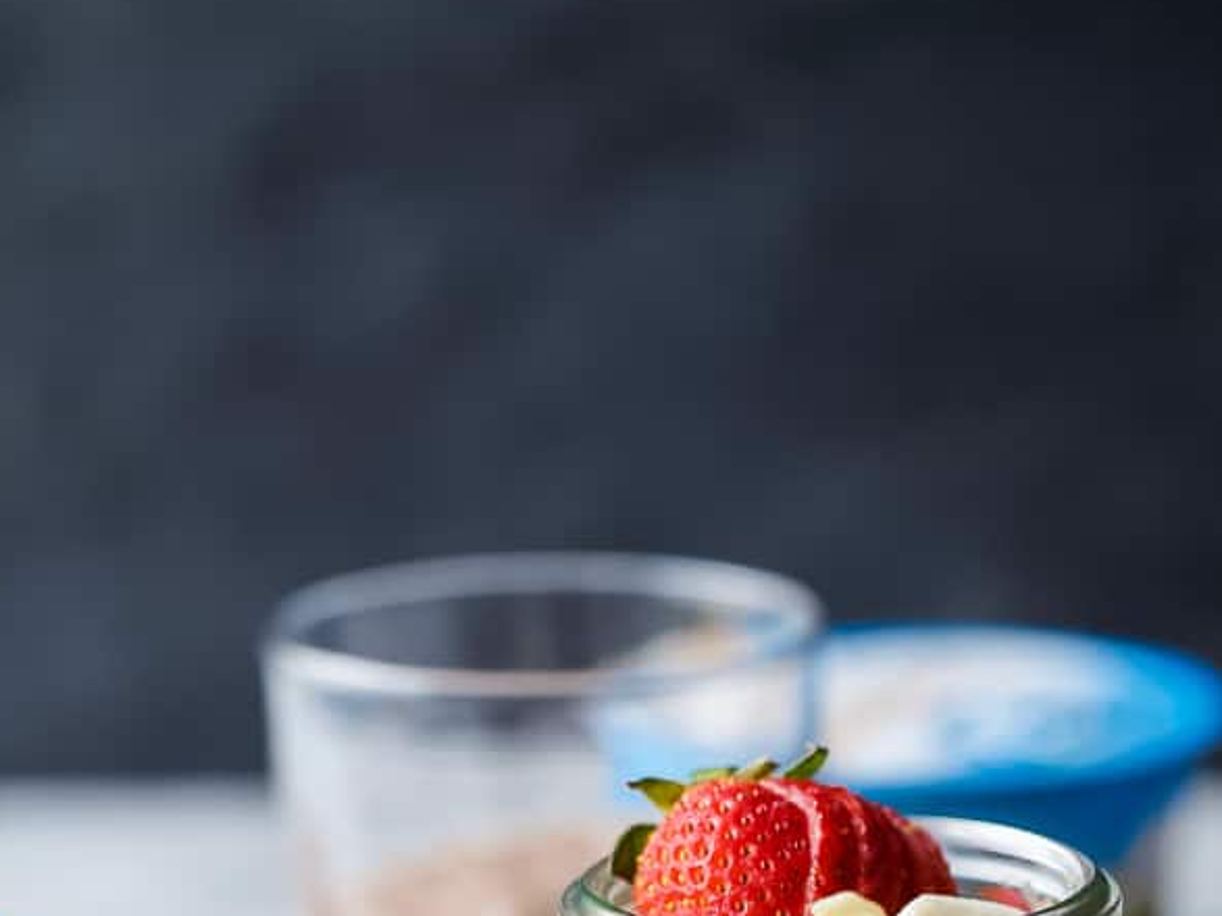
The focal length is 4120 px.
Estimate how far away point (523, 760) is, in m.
0.599
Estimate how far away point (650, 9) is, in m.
0.894
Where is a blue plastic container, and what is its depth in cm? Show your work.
Pixel: (1021, 727)
Edge pixels: (819, 702), (1214, 748)
Size in the image = √((1214 − 819)² + (748 − 702)²) = 398 px
True size ≈ 6.6 cm
Depth = focal length × true size ÷ size in the image = 4120 × 6.6 ÷ 398 = 68.3 cm
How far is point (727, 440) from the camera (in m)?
0.932
